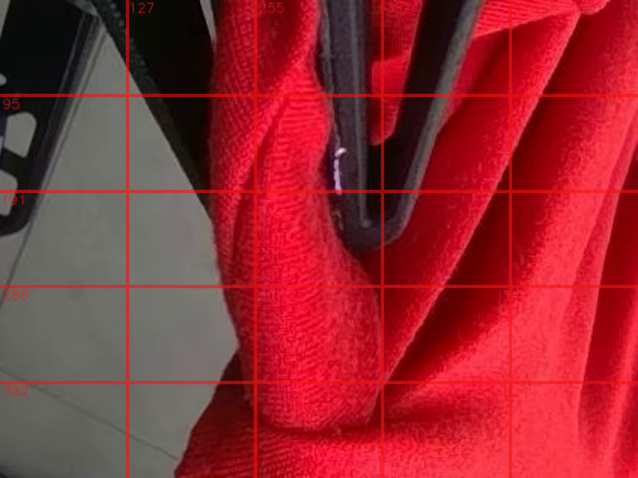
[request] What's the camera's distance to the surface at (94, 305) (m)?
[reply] 1.39 metres
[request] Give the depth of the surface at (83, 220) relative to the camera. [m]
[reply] 1.30 metres
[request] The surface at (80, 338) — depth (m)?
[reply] 1.44 metres
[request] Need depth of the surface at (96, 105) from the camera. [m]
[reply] 1.19 metres
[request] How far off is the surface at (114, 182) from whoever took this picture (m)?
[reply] 1.25 metres
